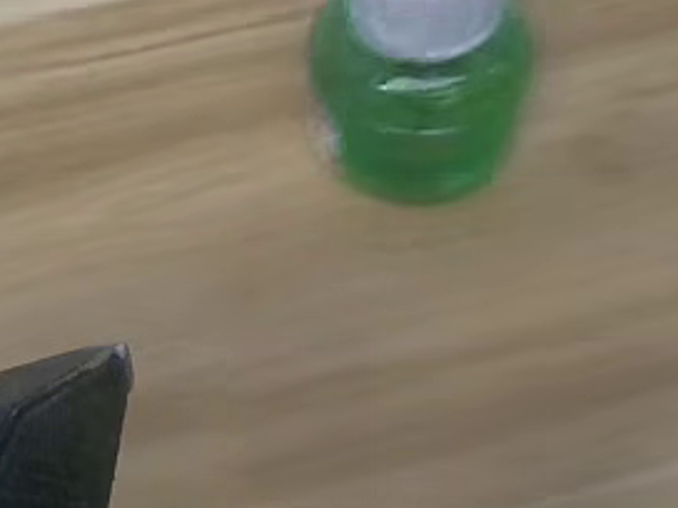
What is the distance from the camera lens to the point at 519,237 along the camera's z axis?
0.201m

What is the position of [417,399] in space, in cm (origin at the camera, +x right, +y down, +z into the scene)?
(1.5, 2.8, 18.4)

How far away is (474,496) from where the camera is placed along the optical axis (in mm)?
173

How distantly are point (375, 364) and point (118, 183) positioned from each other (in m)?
0.069

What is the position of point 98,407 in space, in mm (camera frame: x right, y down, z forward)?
(-22, 14, 89)

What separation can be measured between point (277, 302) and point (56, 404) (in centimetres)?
11.6

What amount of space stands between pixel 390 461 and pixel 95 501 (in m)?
0.098

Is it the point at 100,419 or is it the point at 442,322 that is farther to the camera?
the point at 442,322

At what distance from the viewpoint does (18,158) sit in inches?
8.52

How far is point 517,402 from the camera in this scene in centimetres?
18.3

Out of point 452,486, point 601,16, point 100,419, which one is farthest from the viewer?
point 601,16

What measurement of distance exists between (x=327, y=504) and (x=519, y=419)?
1.53 inches

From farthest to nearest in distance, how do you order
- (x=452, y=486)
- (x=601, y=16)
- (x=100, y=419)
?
(x=601, y=16)
(x=452, y=486)
(x=100, y=419)

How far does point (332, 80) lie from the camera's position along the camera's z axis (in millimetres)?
180

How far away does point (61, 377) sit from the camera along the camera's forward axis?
8.5cm

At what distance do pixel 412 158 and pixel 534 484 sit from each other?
0.210 ft

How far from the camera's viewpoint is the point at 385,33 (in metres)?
0.169

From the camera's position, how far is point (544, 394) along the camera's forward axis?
0.601 ft

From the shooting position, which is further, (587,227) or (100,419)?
(587,227)

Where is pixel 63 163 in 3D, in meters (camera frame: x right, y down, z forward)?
(-0.059, -0.019, 0.215)

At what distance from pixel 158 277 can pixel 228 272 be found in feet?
0.046

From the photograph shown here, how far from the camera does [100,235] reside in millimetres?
206

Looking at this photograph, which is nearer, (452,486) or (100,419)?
(100,419)
